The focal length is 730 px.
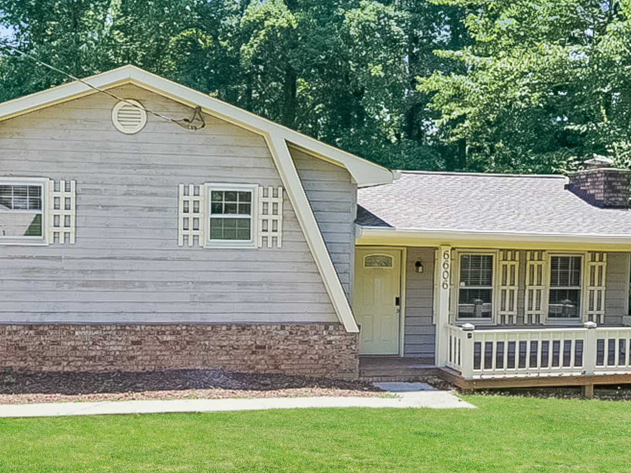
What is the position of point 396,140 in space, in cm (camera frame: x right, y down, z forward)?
(333, -399, 3027)

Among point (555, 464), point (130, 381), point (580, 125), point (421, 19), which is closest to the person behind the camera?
point (555, 464)

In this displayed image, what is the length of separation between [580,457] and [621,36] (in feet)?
48.1

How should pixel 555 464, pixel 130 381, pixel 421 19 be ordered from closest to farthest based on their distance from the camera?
pixel 555 464
pixel 130 381
pixel 421 19

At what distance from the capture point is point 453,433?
8.55 m

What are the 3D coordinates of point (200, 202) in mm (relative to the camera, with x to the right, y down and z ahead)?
(-1833, -546, 11467)

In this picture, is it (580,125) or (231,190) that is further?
(580,125)

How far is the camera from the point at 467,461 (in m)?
7.34

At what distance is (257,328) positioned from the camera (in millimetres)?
11611

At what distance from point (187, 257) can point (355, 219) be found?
2.84 metres

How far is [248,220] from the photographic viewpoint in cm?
1169

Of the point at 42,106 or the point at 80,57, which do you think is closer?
the point at 42,106

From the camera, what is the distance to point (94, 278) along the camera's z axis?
11156 millimetres

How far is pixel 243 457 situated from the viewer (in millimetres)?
7184

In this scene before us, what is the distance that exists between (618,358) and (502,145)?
1410 cm

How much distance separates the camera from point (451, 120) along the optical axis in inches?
1143

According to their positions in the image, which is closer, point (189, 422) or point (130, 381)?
point (189, 422)

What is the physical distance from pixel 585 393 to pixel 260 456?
6832 millimetres

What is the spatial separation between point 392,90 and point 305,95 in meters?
3.97

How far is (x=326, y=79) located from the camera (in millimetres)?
29560

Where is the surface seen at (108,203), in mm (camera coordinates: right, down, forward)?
(-3219, -509, 11166)

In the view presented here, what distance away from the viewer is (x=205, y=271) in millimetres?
11516

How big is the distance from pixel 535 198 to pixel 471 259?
2.24m
